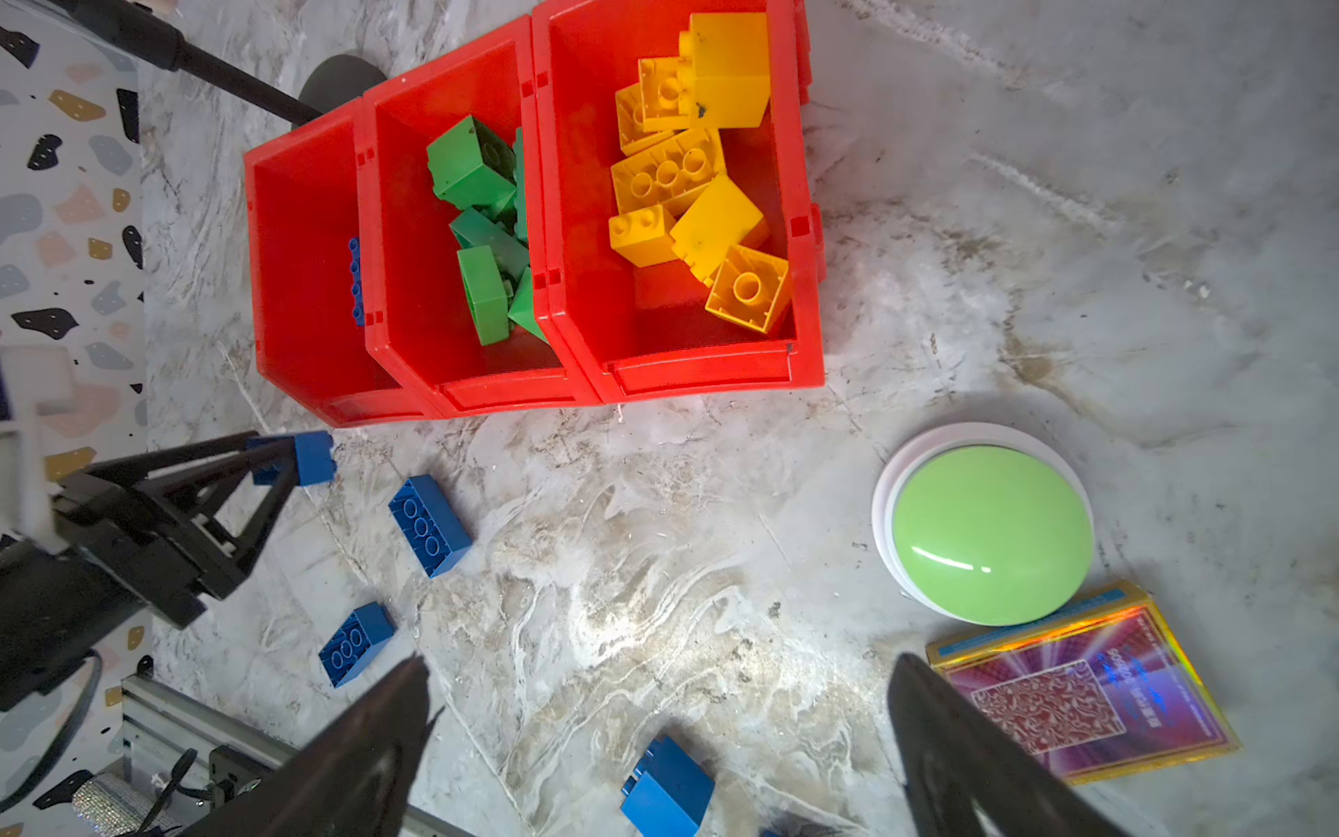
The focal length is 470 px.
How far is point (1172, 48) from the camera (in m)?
0.195
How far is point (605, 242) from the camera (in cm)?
25.3
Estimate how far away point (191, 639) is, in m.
0.514
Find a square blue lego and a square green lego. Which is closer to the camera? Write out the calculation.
Square blue lego: at (420, 510), depth ≈ 34.5 cm
Square green lego: at (471, 161), depth ≈ 27.9 cm
Depths: 27.9 < 34.5
Answer: square green lego
